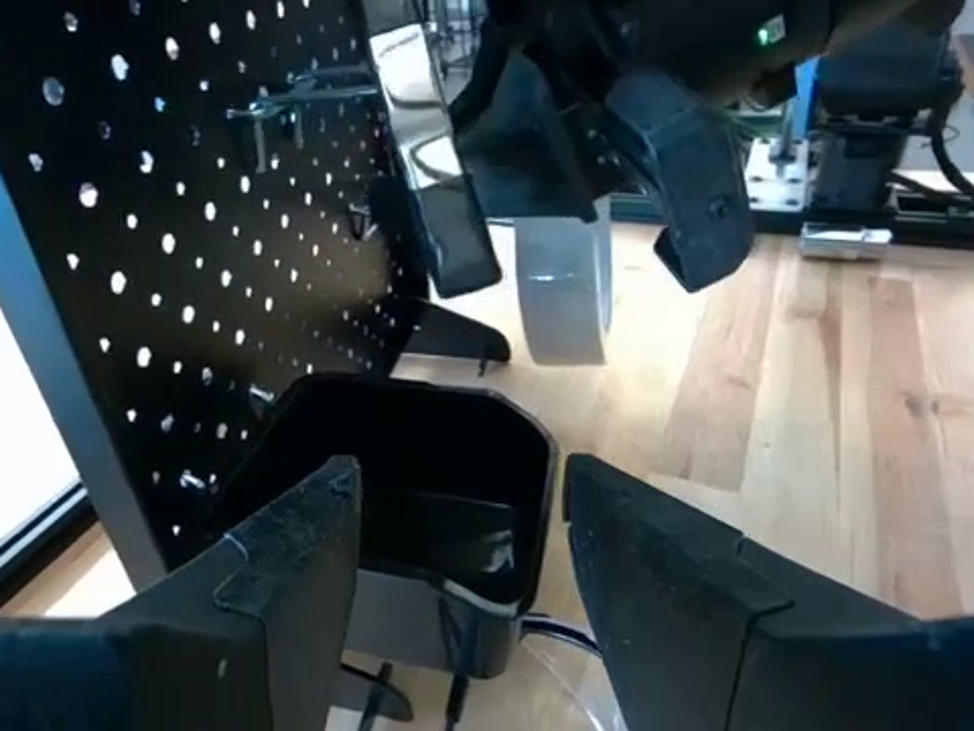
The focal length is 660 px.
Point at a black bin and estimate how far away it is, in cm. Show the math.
Location: (455, 453)
Edges: (355, 651), (411, 382)
Size in the image = sqrt((411 - 355)^2 + (651 - 382)^2) = 275 px
Real size: about 10.5 cm
Distance = focal length * real size / size in the image = 660 * 10.5 / 275 = 25.2 cm
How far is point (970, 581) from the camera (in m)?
0.278
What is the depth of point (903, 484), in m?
0.326
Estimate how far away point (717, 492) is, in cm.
33.7
